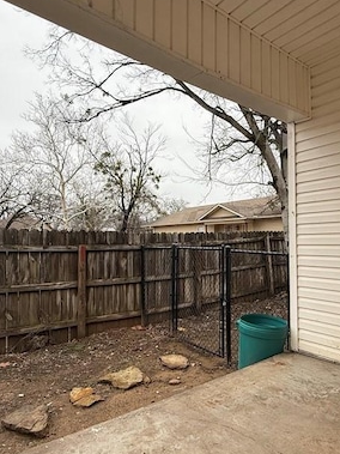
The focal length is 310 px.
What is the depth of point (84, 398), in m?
2.908
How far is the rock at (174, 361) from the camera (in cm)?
365.2
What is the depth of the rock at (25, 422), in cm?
248.2
